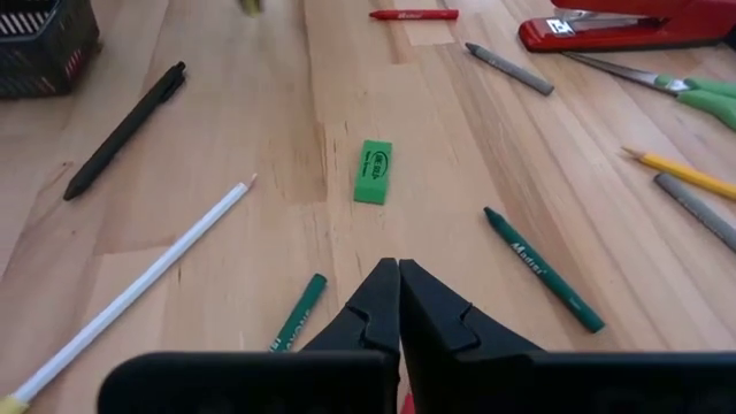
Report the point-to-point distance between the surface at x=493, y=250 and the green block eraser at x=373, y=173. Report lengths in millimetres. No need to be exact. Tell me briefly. About 88 millimeters.
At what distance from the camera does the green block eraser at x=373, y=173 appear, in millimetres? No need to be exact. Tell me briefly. About 244 millimeters from the camera.
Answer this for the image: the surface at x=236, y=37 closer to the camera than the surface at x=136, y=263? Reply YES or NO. NO
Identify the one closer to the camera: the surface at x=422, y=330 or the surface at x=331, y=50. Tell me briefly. It looks like the surface at x=422, y=330 is nearer.
